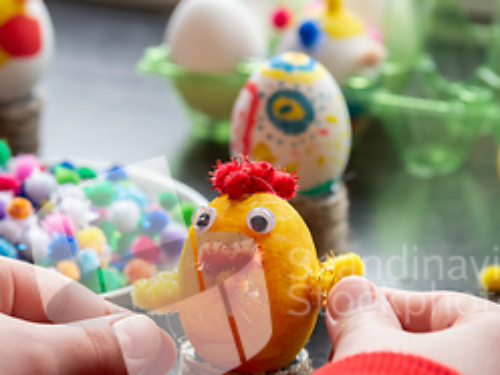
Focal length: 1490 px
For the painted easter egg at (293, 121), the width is 1.9 inches.
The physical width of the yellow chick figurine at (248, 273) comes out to 2.8 inches.
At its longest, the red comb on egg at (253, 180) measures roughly 1.0 inches.
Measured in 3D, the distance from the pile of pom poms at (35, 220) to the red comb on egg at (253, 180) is 5.1 inches.
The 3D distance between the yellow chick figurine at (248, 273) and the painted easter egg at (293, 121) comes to 5.6 inches.
